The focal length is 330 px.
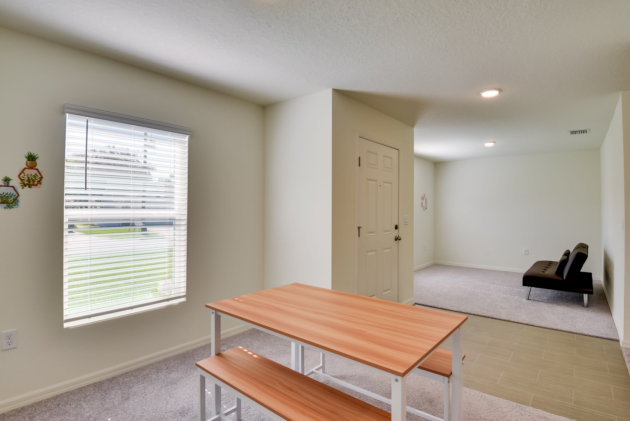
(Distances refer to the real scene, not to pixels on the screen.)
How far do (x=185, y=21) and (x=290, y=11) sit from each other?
657mm

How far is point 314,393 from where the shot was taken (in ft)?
5.12

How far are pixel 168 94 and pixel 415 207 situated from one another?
5.40 meters

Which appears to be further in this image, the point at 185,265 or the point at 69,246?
the point at 185,265

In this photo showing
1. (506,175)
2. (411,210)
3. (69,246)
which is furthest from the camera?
(506,175)

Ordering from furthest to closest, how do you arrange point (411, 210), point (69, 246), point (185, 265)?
point (411, 210) → point (185, 265) → point (69, 246)

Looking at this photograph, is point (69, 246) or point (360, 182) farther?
point (360, 182)

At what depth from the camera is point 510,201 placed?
6.79 meters

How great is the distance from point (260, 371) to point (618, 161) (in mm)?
4130

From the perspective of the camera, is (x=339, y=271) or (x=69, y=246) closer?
(x=69, y=246)

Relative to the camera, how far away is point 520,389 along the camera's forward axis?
2.37m

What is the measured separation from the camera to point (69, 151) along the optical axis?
2.40m

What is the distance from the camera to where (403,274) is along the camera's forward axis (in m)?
4.27

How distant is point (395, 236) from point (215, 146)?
7.76 feet

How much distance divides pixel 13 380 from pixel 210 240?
1.63 meters

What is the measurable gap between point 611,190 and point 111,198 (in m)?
5.48

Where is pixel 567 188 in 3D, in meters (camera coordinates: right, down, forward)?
(4.78, -0.42, 6.17)

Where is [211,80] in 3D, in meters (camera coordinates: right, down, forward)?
(-0.93, -1.18, 3.01)

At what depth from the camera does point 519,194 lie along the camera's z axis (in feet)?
21.9

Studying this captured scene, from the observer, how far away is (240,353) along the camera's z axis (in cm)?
203

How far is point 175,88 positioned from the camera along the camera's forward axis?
9.83 ft

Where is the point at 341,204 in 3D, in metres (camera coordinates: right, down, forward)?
(0.26, -0.06, 3.28)

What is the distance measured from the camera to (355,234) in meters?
3.45
